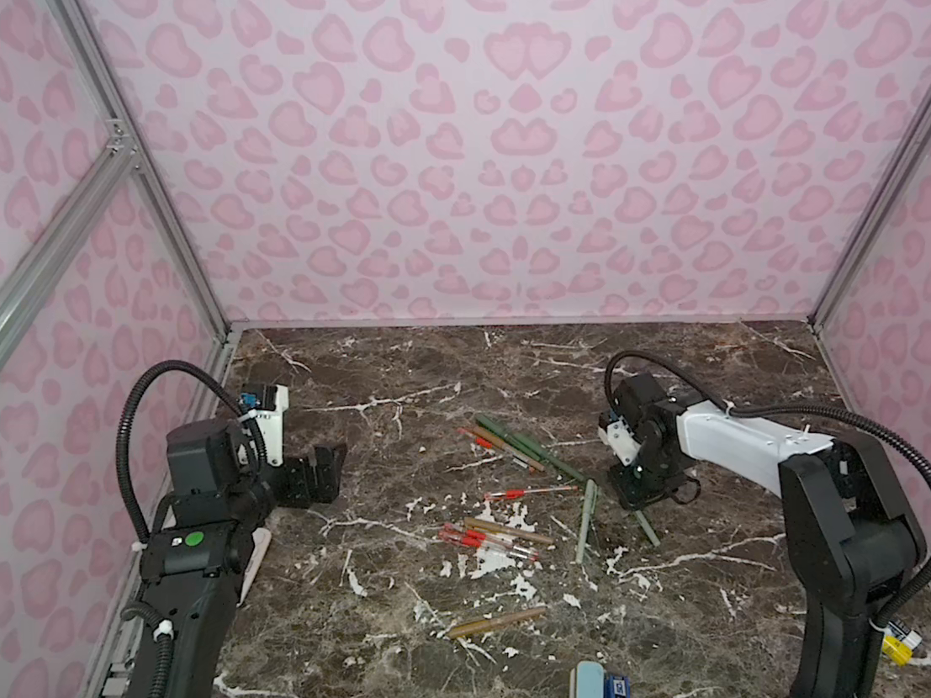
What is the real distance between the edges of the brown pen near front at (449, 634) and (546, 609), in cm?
14.0
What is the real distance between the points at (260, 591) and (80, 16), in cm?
80.4
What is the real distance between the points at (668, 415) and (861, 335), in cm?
64.5
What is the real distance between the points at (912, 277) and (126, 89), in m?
1.242
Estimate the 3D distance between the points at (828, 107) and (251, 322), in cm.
107.8
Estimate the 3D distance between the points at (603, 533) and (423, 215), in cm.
60.4
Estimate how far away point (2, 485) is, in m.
0.737
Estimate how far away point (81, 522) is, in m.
0.878
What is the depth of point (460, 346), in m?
1.203
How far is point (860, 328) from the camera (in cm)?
115.4
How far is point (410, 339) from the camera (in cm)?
121.0
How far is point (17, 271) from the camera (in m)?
0.751
